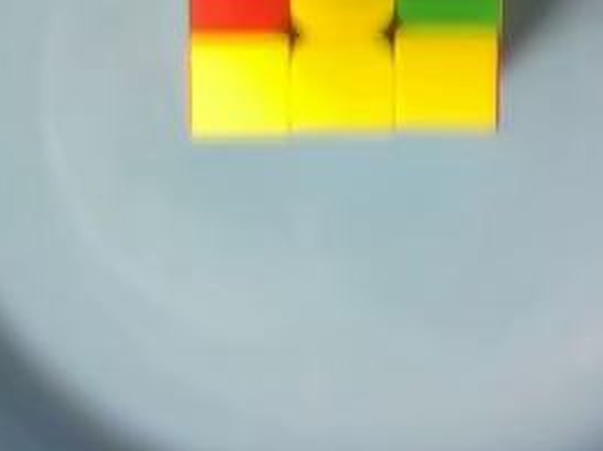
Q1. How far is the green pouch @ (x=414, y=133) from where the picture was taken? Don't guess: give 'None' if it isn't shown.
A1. None

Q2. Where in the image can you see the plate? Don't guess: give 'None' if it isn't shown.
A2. (x=126, y=327)

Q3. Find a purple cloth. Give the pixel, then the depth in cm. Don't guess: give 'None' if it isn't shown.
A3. None

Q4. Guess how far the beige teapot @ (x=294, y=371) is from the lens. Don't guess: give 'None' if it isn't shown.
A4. None

